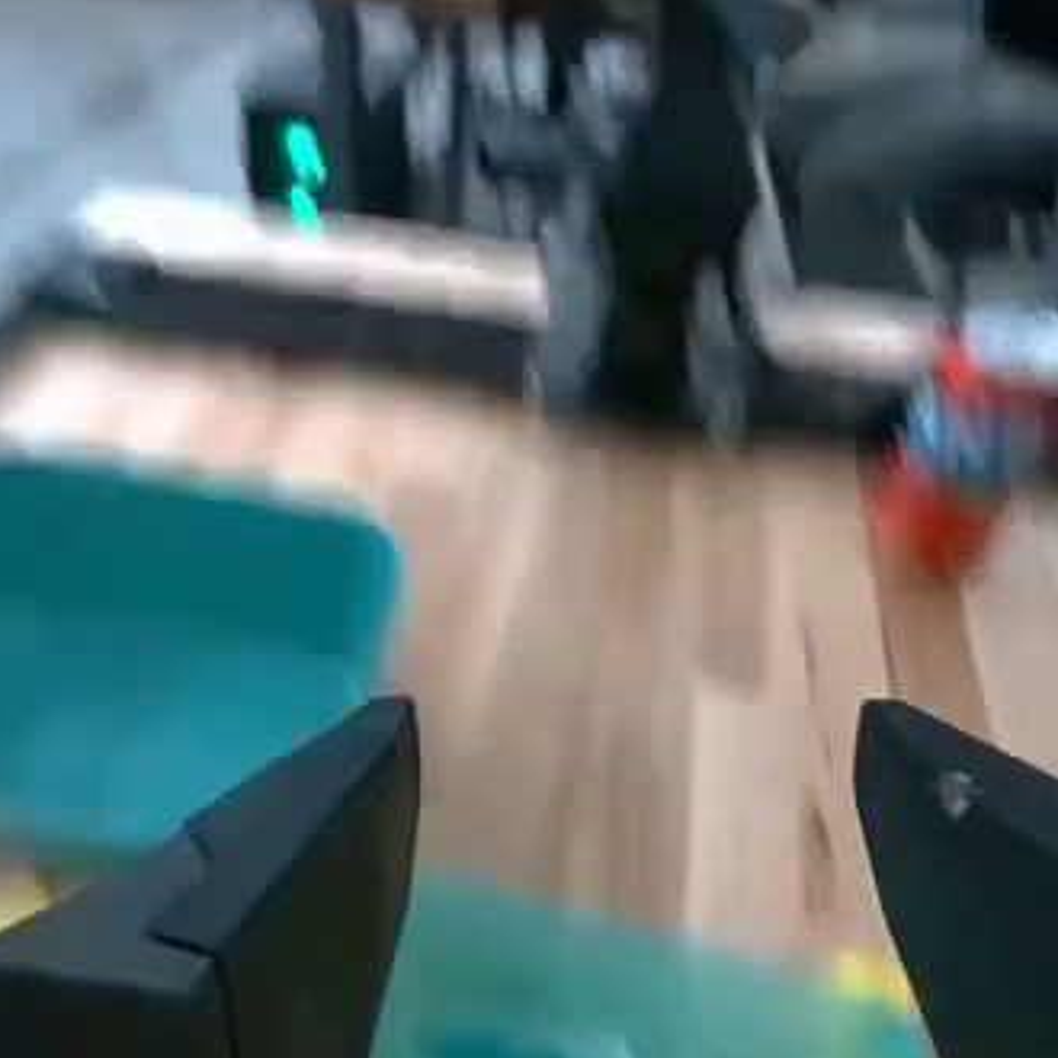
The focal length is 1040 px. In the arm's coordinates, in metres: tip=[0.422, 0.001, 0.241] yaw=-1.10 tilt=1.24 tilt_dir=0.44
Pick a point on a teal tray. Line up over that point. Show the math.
Teal tray: at (52, 642)
Spot straight below the gripper: below the image
Gap right in the image ≈ -0.205 m
Gap up in the image ≈ 0.248 m
Image right, in the arm's axes = (cos(yaw), sin(yaw)) = (cos(-1.10), sin(-1.10)) = (0.454, -0.891)
Image up, in the arm's axes = (-sin(yaw), cos(yaw)) = (0.891, 0.454)
Move = gap right × image right + gap up × image up = -0.205 × (0.454, -0.891) + 0.248 × (0.891, 0.454) = (0.128, 0.295) m
Target = tip + move = (0.422, 0.001) + (0.128, 0.295) = (0.550, 0.296) m
Distance to move = √(0.128² + 0.295²) = 0.322 m
Already lined up (within 0.02 m)? 0.322 ≥ 0.02, so no
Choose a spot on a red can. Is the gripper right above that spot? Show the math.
Red can: at (957, 469)
Spot straight below the gripper: below the image
Gap right in the image ≈ 0.189 m
Gap up in the image ≈ 0.331 m
Image right, in the arm's axes = (cos(yaw), sin(yaw)) = (cos(-1.10), sin(-1.10)) = (0.454, -0.891)
Image up, in the arm's axes = (-sin(yaw), cos(yaw)) = (0.891, 0.454)
Move = gap right × image right + gap up × image up = 0.189 × (0.454, -0.891) + 0.331 × (0.891, 0.454) = (0.381, -0.018) m
Target = tip + move = (0.422, 0.001) + (0.381, -0.018) = (0.803, -0.017) m
Distance to move = √(0.381² + (-0.018)²) = 0.381 m
Lined up (within 0.02 m)? 0.381 ≥ 0.02, so no
